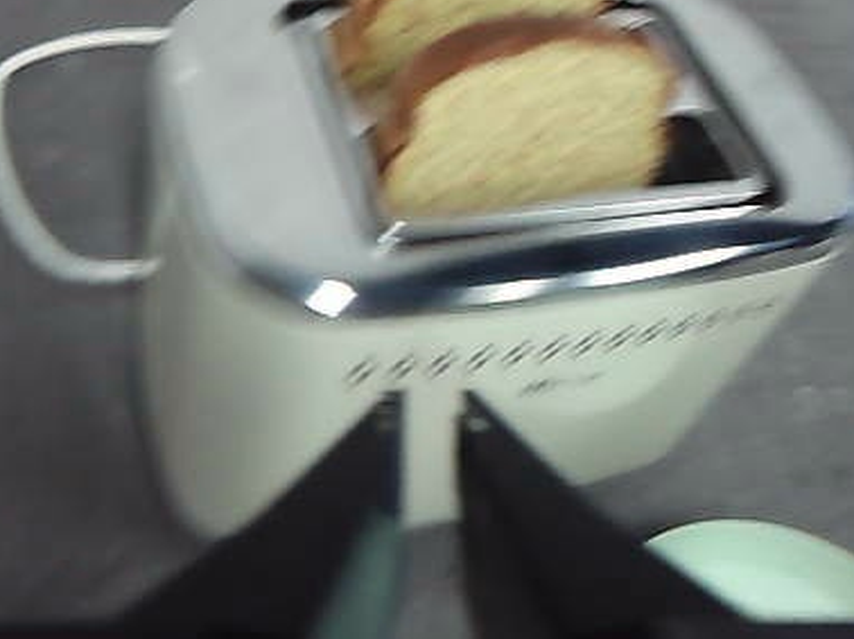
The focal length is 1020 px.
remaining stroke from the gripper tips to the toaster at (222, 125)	21 cm.
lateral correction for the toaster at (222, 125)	Left.
